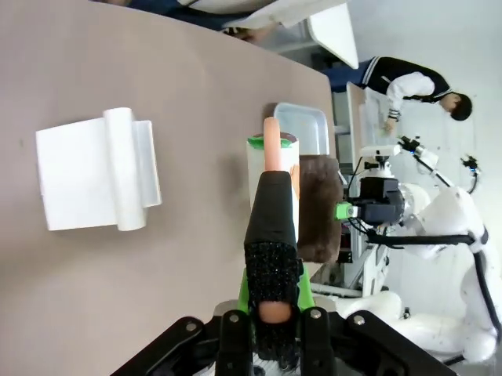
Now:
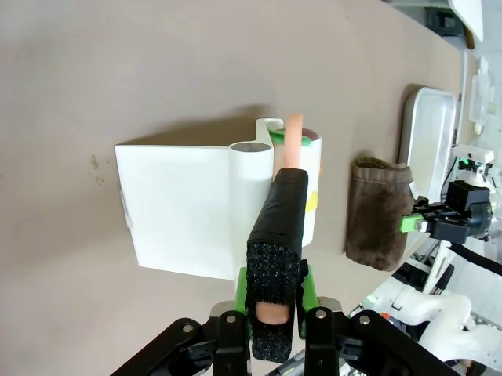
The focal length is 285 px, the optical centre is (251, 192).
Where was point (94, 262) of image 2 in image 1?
[15, 225]
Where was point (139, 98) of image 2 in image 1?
[51, 102]
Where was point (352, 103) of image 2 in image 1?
[212, 114]
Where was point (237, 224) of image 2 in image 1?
[111, 162]
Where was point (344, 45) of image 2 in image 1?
[199, 71]
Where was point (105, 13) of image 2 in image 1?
[35, 48]
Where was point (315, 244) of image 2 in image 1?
[203, 234]
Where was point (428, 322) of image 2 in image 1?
hidden
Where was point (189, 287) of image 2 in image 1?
[92, 262]
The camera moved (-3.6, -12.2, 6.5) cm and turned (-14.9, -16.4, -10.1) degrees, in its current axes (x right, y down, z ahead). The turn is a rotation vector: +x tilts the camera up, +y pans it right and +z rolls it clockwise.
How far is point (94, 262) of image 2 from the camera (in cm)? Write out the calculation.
Same point in image 1: (15, 225)
Lens distortion: too large to triangulate
Estimated depth ≈ 20.0 cm
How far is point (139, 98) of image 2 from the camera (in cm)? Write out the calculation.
Same point in image 1: (51, 102)
Lens distortion: too large to triangulate
Estimated depth ≈ 18.5 cm
